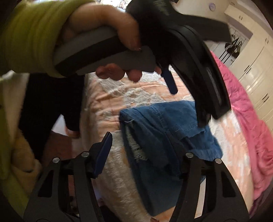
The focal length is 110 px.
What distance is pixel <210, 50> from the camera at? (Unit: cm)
~235.4 cm
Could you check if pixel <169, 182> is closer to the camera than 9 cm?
No
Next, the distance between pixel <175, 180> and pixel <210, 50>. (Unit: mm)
~3793 mm
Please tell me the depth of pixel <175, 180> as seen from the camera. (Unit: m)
~0.134 m
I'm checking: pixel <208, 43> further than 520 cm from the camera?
No
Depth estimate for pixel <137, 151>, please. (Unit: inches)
~6.0 in
